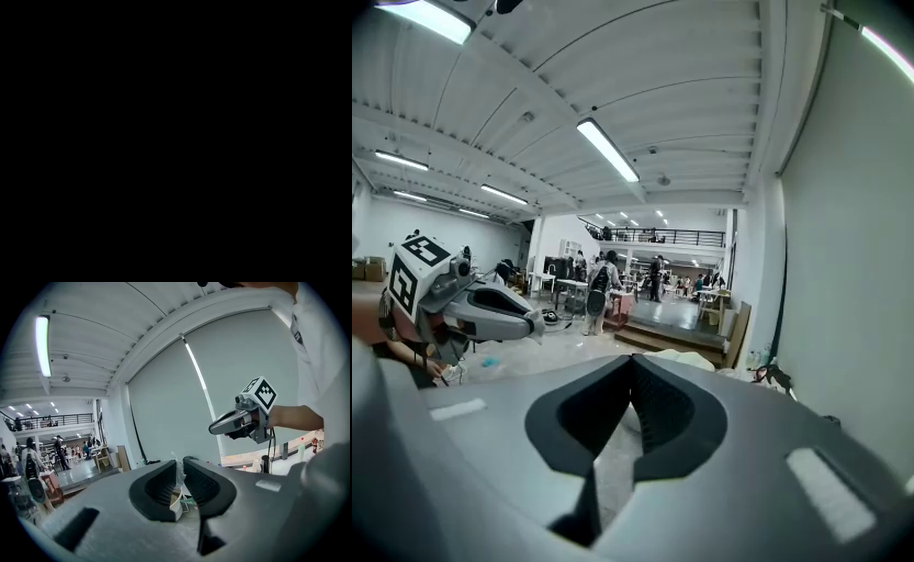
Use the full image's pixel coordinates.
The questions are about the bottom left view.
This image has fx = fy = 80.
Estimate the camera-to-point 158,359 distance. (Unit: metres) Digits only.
1.33

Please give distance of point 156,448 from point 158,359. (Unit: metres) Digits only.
1.72

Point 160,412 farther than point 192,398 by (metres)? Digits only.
0.33

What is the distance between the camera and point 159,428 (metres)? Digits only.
1.46

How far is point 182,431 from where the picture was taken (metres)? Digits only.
1.22

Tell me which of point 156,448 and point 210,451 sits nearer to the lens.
point 210,451

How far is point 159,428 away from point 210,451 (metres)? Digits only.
0.92

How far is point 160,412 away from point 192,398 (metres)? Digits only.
0.61

